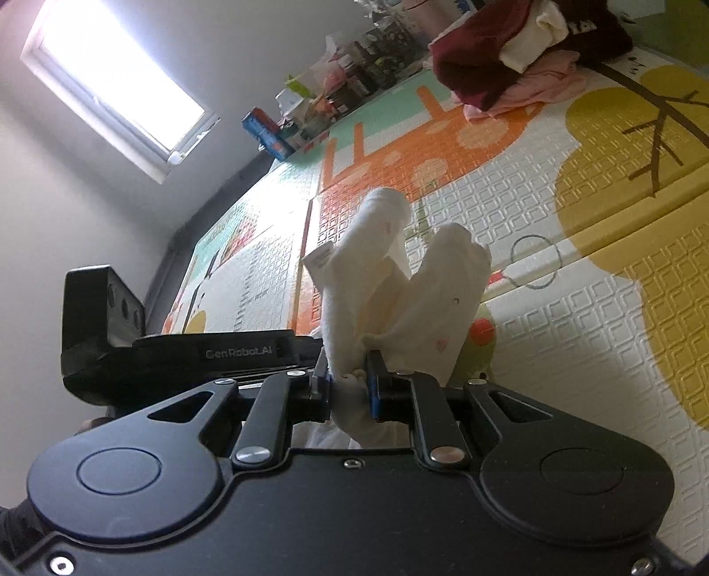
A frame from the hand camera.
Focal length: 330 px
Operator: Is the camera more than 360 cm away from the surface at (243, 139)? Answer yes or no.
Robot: No
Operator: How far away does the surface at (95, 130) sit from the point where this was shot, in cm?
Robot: Approximately 140.7 cm
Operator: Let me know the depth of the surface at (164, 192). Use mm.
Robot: Approximately 1746 mm
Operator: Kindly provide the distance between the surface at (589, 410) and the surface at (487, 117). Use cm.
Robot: Approximately 35.3 cm
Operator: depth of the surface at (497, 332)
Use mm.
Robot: Approximately 215 mm
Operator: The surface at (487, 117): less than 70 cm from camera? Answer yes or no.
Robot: Yes
